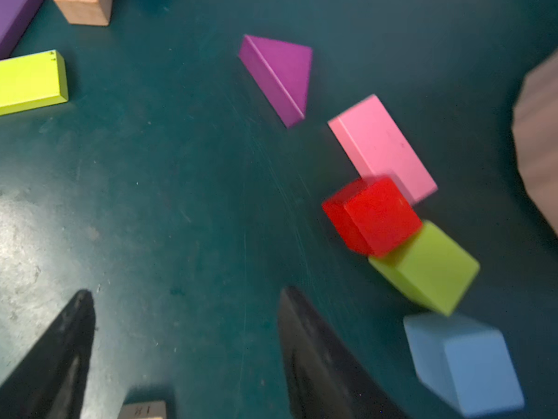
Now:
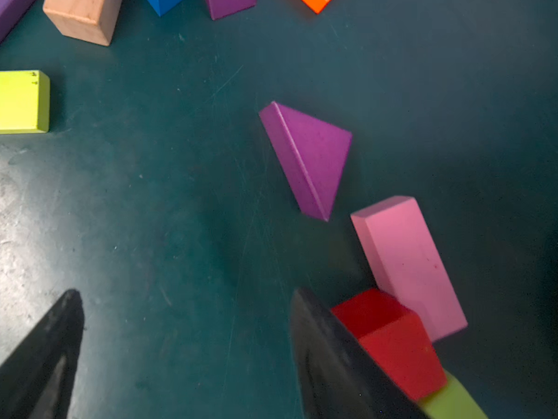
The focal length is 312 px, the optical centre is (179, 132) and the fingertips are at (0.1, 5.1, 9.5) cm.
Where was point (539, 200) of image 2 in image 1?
[483, 85]
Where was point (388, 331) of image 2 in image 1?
[365, 198]
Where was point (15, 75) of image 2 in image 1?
[36, 56]
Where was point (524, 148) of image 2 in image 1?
[463, 47]
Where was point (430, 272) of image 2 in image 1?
[398, 150]
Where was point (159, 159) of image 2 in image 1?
[162, 107]
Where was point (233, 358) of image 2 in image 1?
[249, 258]
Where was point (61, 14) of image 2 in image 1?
out of view
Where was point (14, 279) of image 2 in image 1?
[55, 224]
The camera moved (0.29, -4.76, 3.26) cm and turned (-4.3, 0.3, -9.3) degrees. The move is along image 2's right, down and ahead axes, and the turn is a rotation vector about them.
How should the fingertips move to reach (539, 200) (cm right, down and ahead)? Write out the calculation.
Same point in image 1: (483, 85)
Lens distortion: small, but non-square pixels can throw off triangulation
Depth ≈ 17.4 cm
Right of the camera = (x - centre x) × depth / focal length = (539 - 179) × 17.4 / 312 = 20.1 cm
Down from the camera = (y - centre y) × depth / focal length = (200 - 132) × 17.4 / 312 = 3.8 cm
Offset = (right, down, depth) - fingertips = (20.1, 3.8, 17.4) - (0.1, 5.1, 9.5) = (20.0, -1.3, 7.9) cm
Between the fingers? no
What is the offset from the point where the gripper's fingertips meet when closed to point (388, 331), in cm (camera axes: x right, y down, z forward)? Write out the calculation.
Same point in image 1: (365, 198)
Lens distortion: small
Without the rotation = (365, 198) rotated by (4.3, -0.3, 9.3) degrees = (349, 202)
Parallax in y = 202 - 331 = -129 px
Pixels from centre = 202 - 132 = 70 px
Depth = (focal length × move down - pixels from centre × move ahead) / parallax = (312 × (-4.76) - 70 × 3.26) / (-129) = (-1485.12 - 228.2) / (-129) = -1713.32 / (-129) = 13.3 cm
Right of the camera ≈ 8.9 cm
Down from the camera ≈ 7.9 cm
Offset = (right, down, depth) - fingertips = (8.9, 7.9, 13.3) - (0.1, 5.1, 9.5) = (8.8, 2.8, 3.8) cm
Between the fingers? no
